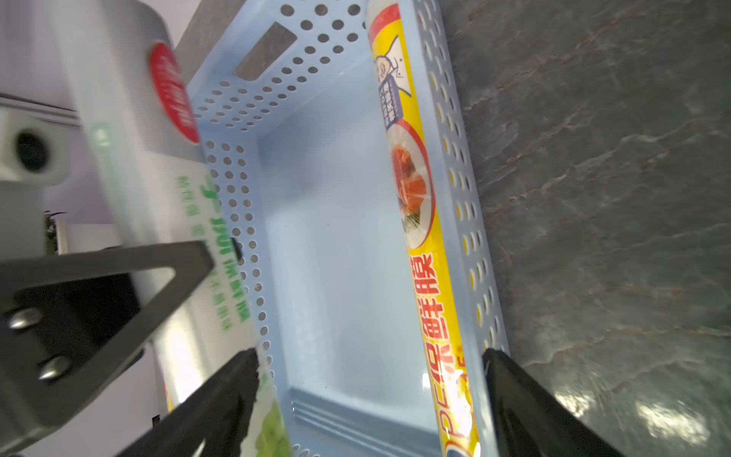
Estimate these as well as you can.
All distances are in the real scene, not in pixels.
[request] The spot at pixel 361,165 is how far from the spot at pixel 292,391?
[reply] 24.2 centimetres.
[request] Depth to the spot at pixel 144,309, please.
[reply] 10.7 centimetres.
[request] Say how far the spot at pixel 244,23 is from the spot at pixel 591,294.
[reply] 24.5 centimetres.
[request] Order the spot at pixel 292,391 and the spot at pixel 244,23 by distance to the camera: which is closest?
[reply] The spot at pixel 244,23.
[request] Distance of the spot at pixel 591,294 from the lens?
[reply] 13.0 centimetres.
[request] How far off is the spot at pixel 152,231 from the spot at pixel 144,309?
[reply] 3.1 centimetres.
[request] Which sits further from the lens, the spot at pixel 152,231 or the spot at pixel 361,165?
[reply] The spot at pixel 361,165.
